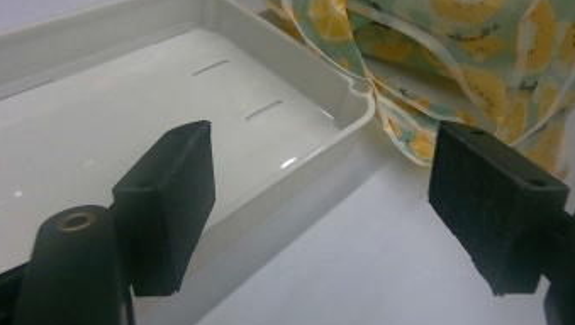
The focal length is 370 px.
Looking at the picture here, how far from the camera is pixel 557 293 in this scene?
68 mm

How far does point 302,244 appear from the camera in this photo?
0.211 m

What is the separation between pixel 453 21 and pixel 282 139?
0.141 m

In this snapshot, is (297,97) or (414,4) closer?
(414,4)

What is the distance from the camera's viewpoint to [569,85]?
18.2cm

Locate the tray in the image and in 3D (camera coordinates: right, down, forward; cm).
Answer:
[112,134], at (-11.5, -1.9, 24.6)

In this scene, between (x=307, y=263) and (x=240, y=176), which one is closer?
(x=307, y=263)

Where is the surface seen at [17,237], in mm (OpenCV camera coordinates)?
(-139, 39, 194)

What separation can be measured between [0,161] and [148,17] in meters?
0.154

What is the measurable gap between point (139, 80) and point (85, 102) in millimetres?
41

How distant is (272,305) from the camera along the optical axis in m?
0.187

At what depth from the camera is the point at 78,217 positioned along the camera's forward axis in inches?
2.97

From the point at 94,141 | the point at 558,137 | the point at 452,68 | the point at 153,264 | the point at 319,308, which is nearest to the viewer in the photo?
the point at 153,264

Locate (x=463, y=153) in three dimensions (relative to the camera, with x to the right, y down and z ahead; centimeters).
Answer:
(4.4, -0.2, 9.0)

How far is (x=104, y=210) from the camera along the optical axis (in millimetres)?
77

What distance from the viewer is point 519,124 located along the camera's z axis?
21.1cm

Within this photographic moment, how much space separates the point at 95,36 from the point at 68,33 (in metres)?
0.019

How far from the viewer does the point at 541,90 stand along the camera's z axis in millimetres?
197
